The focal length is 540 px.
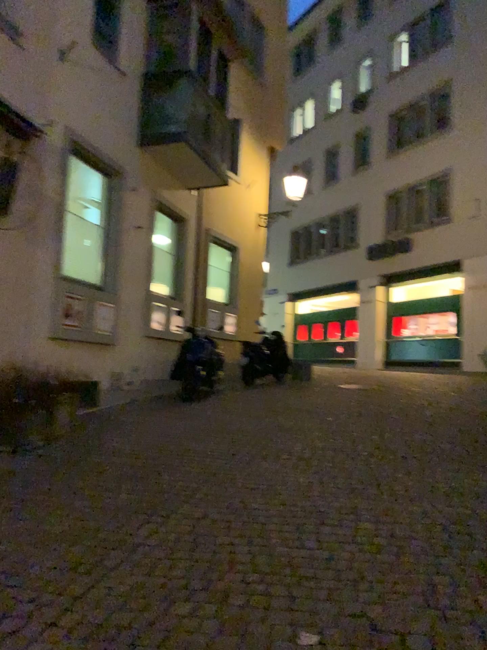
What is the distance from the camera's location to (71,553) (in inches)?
114

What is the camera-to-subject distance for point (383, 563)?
2.74 m

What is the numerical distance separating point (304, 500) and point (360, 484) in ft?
1.77

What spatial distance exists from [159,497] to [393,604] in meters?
1.92

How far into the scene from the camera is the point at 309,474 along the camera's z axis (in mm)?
4359

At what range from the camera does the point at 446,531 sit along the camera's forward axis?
316cm

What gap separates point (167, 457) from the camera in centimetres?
492

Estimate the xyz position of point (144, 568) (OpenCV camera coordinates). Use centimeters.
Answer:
(-50, 127, 274)

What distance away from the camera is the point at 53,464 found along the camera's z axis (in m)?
4.45

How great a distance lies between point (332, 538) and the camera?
10.1 feet

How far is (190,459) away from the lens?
4855 millimetres

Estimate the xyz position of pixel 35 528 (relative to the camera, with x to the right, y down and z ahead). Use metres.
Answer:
(-1.22, 1.24, 3.19)

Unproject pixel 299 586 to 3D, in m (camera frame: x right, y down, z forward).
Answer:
(0.27, 1.25, 2.52)

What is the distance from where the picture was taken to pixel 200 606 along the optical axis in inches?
92.6
